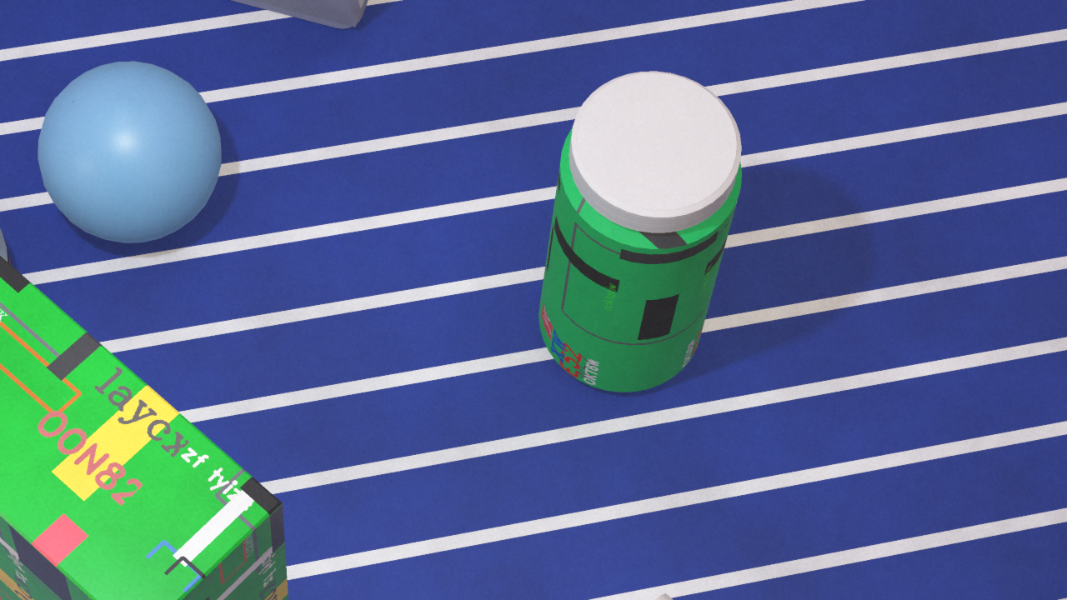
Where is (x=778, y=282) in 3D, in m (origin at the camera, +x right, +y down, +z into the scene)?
(0.100, -0.007, 1.031)

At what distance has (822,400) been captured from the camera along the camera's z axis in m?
1.007

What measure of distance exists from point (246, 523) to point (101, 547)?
0.042 m

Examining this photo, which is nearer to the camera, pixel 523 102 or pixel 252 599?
pixel 252 599

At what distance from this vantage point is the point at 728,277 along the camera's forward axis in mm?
1030

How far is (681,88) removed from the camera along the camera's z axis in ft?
2.955

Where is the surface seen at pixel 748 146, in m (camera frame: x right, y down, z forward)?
(0.090, -0.065, 1.060)

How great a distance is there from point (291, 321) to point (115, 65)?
4.82 inches

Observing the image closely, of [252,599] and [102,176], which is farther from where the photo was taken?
[102,176]

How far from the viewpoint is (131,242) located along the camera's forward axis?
0.993 m

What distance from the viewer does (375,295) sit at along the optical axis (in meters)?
1.016

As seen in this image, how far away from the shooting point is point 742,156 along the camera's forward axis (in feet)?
3.469

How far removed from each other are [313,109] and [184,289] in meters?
0.099

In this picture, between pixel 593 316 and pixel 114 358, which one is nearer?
pixel 114 358

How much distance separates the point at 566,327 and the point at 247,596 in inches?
9.39

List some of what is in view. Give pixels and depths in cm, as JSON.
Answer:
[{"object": "jar", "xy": [638, 229], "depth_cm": 88.6}]

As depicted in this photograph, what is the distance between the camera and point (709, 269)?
3.050ft

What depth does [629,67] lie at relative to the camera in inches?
42.30
